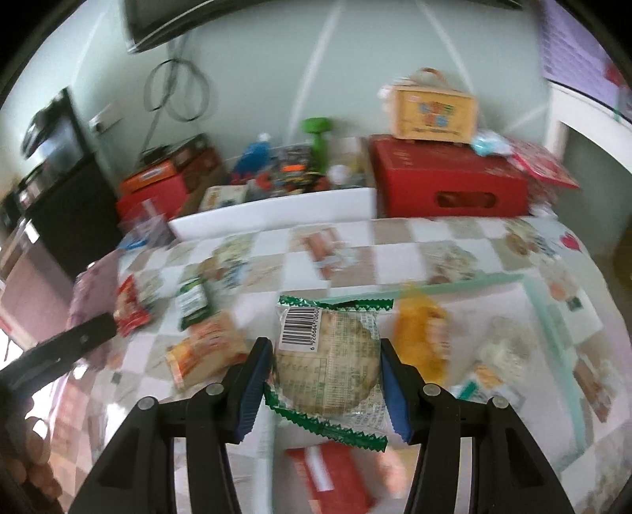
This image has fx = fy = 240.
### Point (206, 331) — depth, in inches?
9.3 inches

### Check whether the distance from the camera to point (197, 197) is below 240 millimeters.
No

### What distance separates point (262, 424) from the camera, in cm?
20.1 centimeters

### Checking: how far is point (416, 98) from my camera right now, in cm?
39.2 centimeters

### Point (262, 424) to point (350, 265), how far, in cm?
21.8 centimeters

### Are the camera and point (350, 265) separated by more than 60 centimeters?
No

